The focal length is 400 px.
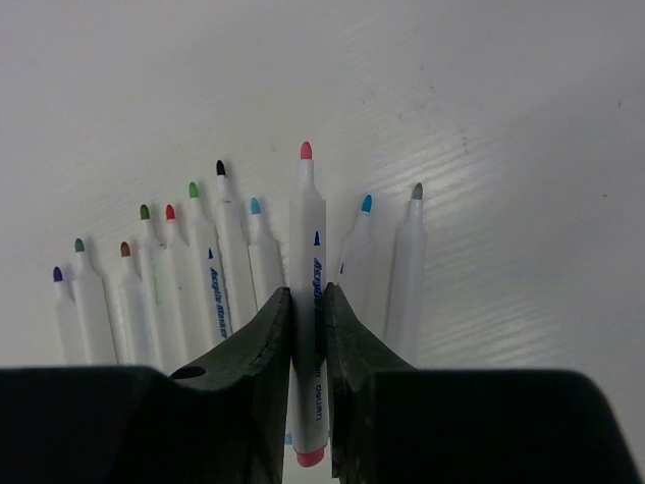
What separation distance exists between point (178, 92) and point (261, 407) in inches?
6.47

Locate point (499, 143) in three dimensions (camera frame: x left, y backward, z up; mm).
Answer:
(-77, -173, 43)

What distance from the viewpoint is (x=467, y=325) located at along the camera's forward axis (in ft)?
0.584

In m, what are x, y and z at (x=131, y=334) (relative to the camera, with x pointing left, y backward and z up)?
(0.091, -0.190, -0.044)

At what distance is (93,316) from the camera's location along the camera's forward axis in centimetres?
19.4

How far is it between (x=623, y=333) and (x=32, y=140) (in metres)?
0.289

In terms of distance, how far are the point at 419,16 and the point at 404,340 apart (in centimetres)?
14.3

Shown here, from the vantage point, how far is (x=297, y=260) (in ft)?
0.451

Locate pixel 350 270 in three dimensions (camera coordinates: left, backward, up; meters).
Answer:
(-0.012, -0.182, -0.013)

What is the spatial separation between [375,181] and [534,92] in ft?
0.254

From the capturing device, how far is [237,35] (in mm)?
185

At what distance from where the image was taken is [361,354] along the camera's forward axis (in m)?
0.085

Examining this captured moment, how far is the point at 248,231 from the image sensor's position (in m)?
0.186

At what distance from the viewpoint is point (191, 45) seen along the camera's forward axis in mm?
187

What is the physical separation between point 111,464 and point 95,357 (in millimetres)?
193

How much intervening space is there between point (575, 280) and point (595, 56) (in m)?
0.095

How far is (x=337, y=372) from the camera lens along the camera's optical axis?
2.91 inches

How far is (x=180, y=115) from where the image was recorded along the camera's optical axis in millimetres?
189

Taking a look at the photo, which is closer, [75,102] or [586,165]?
[586,165]
